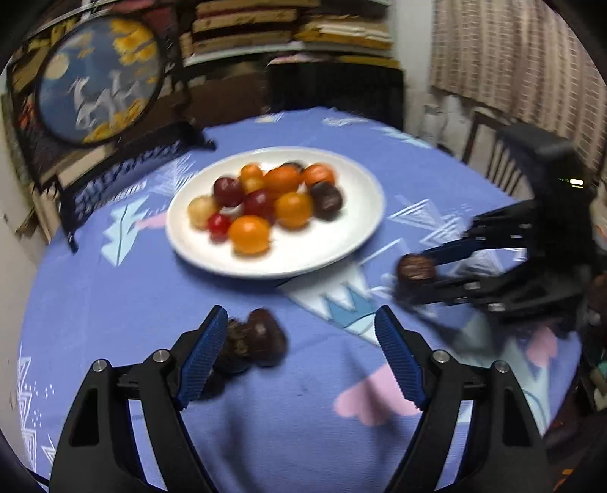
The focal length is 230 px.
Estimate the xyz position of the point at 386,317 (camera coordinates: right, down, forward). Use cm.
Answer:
(4.0, 3.2, 10.1)

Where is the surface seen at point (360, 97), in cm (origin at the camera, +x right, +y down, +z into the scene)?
(36.5, -92.8, 117.6)

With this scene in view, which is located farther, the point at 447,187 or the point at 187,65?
the point at 187,65

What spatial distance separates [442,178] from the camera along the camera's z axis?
33.8 centimetres

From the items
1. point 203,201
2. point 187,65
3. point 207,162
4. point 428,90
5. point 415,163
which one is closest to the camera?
point 203,201

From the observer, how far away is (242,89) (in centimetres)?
97.5

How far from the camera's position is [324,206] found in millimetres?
248

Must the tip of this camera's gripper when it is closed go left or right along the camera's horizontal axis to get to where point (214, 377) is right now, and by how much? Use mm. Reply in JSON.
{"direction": "left", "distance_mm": 60}

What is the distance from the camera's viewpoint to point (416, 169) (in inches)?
14.14

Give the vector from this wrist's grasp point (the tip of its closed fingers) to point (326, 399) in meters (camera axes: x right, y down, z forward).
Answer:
(0.018, 0.068, 0.005)

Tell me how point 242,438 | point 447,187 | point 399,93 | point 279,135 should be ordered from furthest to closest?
point 399,93 > point 279,135 > point 447,187 > point 242,438

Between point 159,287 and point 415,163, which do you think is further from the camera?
point 415,163

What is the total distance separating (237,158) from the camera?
335mm

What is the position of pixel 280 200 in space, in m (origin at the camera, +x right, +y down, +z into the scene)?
(-0.020, -0.051, 0.235)

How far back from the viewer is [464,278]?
0.444 ft

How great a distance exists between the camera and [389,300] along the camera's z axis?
0.190 metres

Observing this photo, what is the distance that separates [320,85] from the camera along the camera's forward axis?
104.3 cm

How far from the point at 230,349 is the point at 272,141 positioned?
0.449 metres

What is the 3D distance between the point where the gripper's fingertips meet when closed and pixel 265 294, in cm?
7.8

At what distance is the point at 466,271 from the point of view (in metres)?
0.203

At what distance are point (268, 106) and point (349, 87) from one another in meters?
0.497

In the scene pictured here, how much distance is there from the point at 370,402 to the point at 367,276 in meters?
0.115

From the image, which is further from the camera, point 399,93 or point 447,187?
point 399,93

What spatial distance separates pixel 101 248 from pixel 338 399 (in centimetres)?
36.6

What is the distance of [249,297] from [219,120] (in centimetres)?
115.4

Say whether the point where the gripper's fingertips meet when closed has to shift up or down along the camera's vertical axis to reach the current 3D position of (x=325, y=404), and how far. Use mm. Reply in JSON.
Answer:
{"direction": "down", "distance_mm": 71}

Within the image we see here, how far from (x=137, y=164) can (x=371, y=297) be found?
0.508 meters
